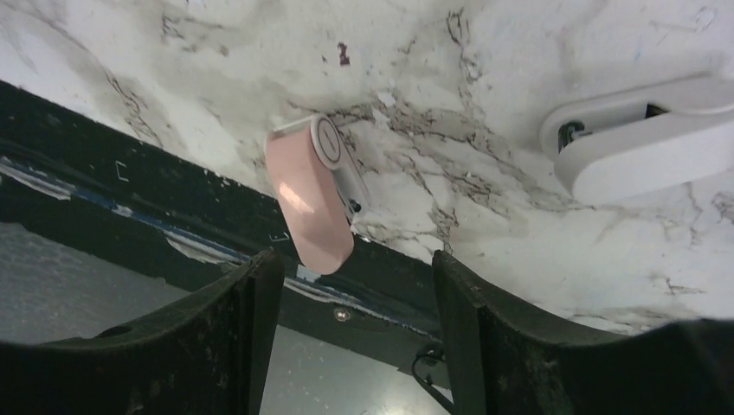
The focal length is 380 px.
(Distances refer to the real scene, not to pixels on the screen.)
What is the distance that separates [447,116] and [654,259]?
5.74 inches

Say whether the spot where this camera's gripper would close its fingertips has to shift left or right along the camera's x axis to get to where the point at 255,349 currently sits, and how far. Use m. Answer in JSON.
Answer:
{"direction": "left", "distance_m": 0.029}

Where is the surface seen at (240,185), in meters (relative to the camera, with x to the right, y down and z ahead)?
(-0.073, -0.014, 0.213)

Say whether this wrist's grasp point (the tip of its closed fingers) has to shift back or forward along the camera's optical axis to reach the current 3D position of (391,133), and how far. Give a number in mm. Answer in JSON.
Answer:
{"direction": "forward", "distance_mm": 29}

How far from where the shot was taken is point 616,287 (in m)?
0.222

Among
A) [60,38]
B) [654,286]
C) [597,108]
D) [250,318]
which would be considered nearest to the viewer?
[250,318]

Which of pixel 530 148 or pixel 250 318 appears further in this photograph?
pixel 530 148

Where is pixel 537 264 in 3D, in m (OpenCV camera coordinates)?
(0.099, 0.033, 0.220)

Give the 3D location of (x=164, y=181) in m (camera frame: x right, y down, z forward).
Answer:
(-0.121, -0.016, 0.220)

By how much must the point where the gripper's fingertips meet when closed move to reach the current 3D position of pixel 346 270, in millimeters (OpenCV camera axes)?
(-10, 21, 98)

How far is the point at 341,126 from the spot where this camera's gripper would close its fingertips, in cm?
6.7

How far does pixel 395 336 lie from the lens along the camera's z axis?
28.4 cm

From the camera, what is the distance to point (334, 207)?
0.537ft

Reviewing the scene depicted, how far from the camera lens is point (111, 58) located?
174mm

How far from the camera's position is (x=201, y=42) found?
0.163 meters

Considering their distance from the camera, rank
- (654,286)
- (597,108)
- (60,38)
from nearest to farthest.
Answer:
(597,108) → (60,38) → (654,286)

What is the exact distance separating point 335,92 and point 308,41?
2.4 centimetres

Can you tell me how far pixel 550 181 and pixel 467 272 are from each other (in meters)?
0.097

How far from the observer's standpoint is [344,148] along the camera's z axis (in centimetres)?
18.4

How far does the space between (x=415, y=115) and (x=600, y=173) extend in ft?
0.256

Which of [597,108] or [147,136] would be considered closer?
[597,108]

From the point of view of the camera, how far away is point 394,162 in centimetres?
18.9

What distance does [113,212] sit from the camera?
0.782ft

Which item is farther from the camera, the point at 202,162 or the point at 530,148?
the point at 202,162

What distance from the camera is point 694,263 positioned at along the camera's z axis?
0.203 metres

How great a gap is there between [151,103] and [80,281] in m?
0.200

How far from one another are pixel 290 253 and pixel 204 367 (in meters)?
0.168
